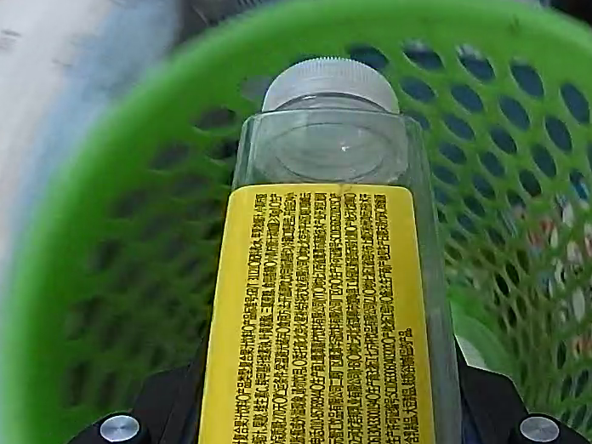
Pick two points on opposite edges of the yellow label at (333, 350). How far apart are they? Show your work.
Real size ≈ 3.5 cm
Edges: (208, 351), (427, 350)
Size in the image = √((427 − 208)² + (351 − 350)²) = 219 px
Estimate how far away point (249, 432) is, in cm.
7.1
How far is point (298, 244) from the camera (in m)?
0.091
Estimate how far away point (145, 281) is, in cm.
20.3
